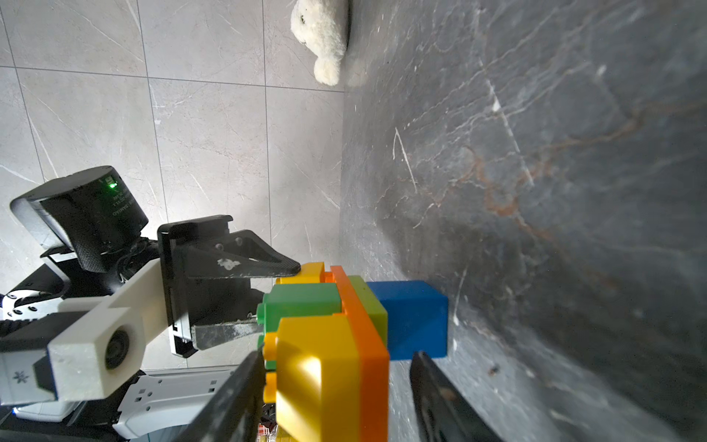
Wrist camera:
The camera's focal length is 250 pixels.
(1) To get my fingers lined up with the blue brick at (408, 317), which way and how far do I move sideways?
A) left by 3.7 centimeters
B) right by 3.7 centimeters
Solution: B)
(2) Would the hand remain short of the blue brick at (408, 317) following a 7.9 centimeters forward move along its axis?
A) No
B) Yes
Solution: A)
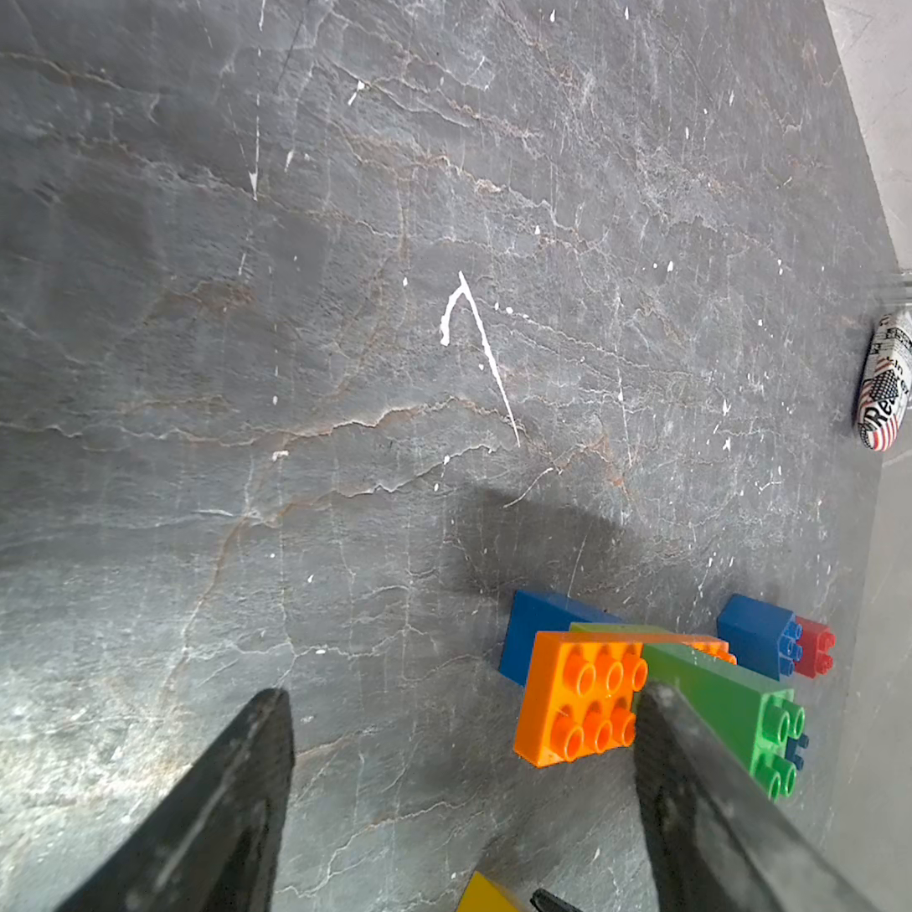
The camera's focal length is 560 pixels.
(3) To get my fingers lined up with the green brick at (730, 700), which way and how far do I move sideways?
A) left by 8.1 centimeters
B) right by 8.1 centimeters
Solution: B)
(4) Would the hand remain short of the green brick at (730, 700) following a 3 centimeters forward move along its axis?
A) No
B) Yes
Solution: B)
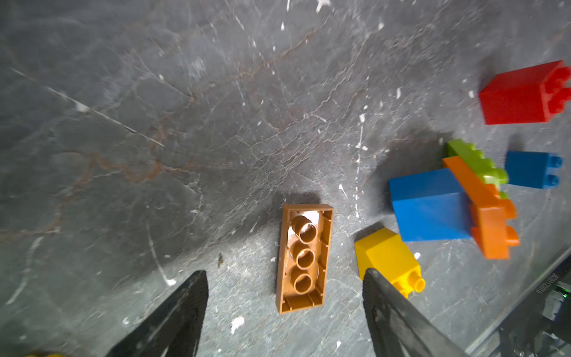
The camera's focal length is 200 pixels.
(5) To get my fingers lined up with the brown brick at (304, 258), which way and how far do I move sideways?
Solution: Right by 1.3 centimeters
